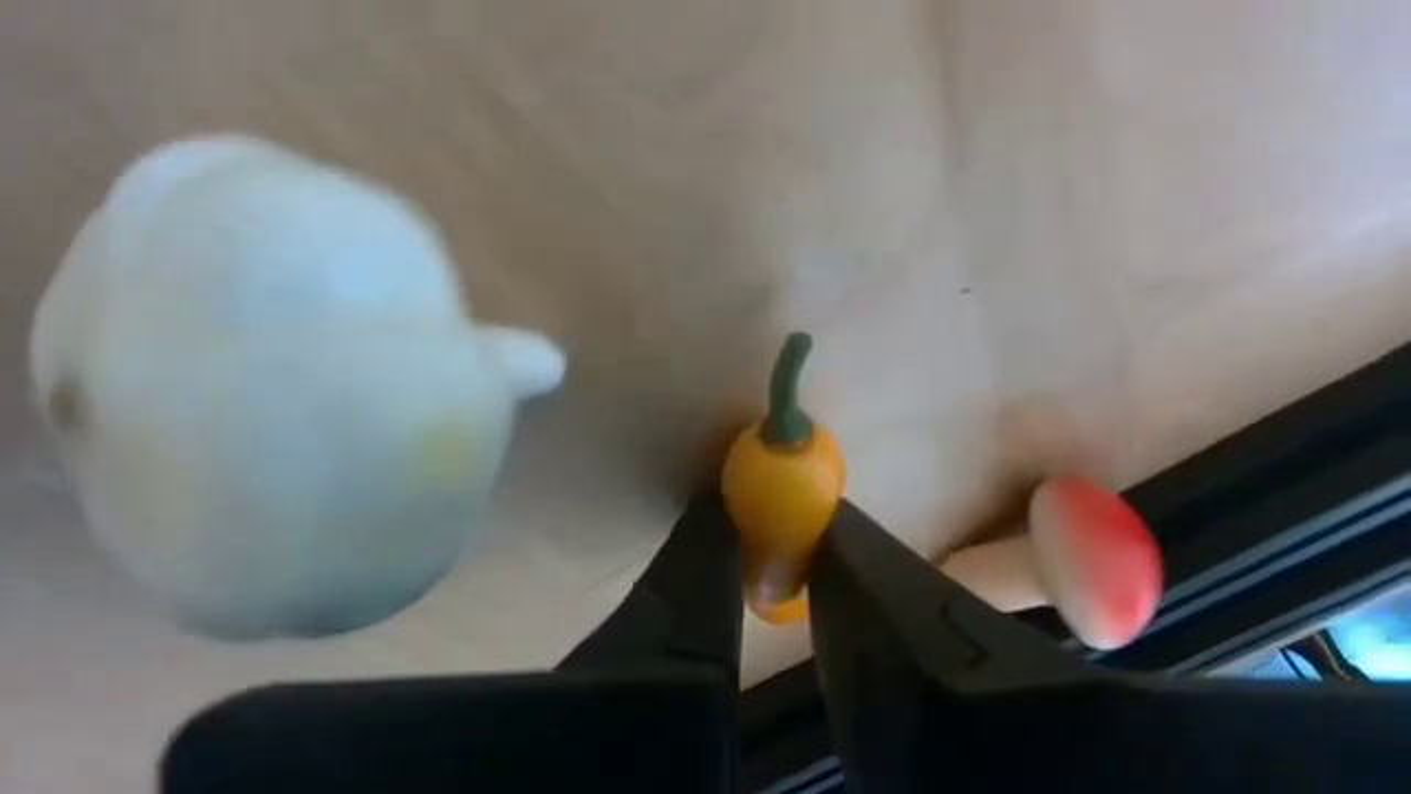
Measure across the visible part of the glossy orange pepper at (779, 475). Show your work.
Actual size ≈ 1.7 cm
Opposite edges: (725, 458), (843, 495)
Size in pixels = √((843 - 725)² + (495 - 458)²) = 124 px
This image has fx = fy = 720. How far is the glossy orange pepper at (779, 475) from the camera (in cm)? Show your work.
Depth = focal length · actual size / size in pixels = 720 · 1.7 / 124 = 9.9 cm
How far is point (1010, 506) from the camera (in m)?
0.134
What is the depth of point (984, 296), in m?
0.095
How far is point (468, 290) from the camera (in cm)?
7.4
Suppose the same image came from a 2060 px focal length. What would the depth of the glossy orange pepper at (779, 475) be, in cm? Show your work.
Depth = focal length · actual size / size in pixels = 2060 · 1.7 / 124 = 28.2 cm
